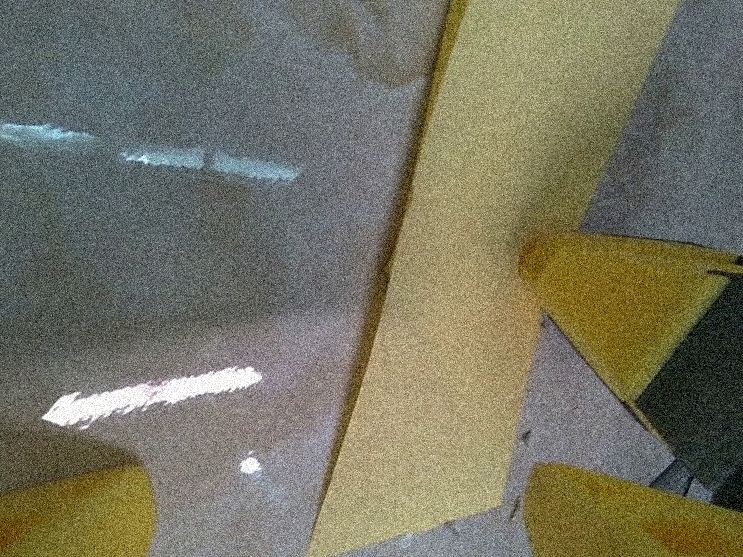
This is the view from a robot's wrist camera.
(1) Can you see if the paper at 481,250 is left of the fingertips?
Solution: no
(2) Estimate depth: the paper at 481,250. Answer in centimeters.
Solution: 14.0
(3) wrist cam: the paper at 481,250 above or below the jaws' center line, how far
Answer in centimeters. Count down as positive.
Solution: -2.4
